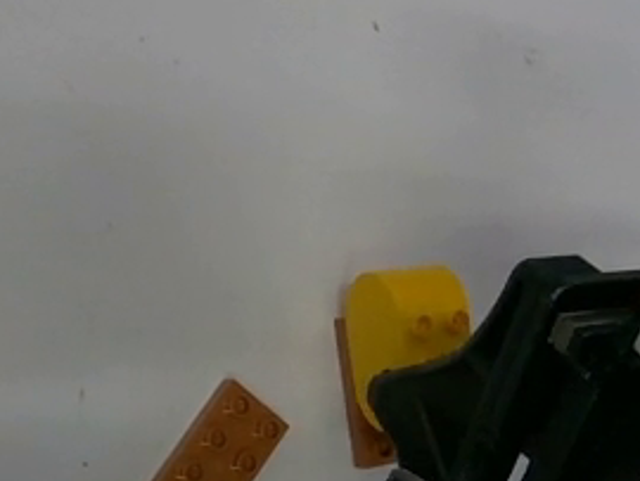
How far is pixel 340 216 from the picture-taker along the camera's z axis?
1.322 ft

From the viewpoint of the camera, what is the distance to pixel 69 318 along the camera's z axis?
340 mm

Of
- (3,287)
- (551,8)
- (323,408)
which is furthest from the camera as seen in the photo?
(551,8)

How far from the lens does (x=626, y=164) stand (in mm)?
483

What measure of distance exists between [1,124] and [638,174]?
305 millimetres

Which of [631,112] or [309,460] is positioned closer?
[309,460]

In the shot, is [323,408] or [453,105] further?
[453,105]

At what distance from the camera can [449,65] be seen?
441 millimetres

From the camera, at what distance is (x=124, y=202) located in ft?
1.17

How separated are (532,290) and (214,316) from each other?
0.15 meters

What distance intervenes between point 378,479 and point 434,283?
0.291 ft

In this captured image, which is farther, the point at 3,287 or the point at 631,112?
the point at 631,112

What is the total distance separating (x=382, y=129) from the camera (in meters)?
0.42

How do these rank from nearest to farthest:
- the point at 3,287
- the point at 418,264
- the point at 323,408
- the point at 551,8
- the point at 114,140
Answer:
the point at 3,287 < the point at 114,140 < the point at 323,408 < the point at 418,264 < the point at 551,8

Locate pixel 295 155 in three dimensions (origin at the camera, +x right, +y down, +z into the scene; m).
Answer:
(-0.011, -0.035, 0.397)

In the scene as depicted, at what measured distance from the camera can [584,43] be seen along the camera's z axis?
48.1 cm

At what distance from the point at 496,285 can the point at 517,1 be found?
0.434 ft

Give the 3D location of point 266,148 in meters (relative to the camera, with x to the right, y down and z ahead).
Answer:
(-0.023, -0.037, 0.391)

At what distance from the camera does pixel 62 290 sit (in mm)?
340

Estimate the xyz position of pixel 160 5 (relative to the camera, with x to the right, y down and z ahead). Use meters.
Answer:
(-0.064, -0.093, 0.378)

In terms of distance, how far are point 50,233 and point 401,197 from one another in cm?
15.5

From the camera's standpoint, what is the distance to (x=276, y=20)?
0.40 metres

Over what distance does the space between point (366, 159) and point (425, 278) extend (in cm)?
6.7
